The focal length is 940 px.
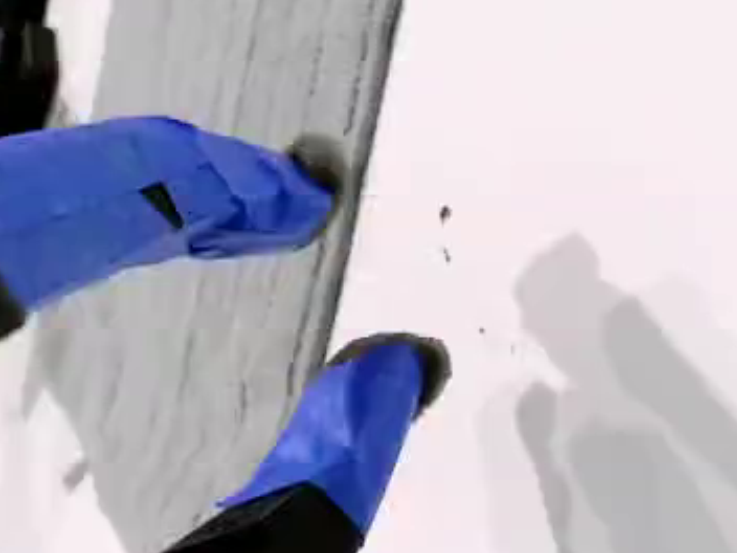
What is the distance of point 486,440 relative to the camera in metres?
0.160

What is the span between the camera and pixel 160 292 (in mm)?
329

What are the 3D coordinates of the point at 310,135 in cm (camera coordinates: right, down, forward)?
(-1.4, -3.4, 23.1)

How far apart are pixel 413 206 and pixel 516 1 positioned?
0.046 m

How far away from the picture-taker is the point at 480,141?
0.166 meters

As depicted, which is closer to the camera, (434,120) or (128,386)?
(434,120)

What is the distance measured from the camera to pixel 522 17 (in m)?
0.157

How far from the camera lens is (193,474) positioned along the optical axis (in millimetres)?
282

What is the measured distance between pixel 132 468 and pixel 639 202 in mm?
252

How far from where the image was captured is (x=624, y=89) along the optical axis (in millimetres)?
134

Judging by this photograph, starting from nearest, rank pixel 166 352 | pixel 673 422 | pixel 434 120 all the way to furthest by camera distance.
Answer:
pixel 673 422 < pixel 434 120 < pixel 166 352

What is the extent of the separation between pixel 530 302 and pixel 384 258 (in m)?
0.050

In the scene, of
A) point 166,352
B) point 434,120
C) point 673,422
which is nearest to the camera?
point 673,422

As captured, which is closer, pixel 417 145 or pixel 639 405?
pixel 639 405

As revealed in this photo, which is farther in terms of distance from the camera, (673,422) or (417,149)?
(417,149)

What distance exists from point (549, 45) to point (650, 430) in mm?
64

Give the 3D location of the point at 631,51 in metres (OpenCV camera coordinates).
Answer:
(0.038, -0.033, 0.134)

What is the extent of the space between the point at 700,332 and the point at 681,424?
1.3cm

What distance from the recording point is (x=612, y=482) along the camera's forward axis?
0.133 m

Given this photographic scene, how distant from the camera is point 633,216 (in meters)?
0.132

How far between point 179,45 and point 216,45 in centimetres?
4.5

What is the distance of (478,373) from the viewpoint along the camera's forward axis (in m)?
0.163

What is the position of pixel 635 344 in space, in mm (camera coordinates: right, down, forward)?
(38, 10, 131)
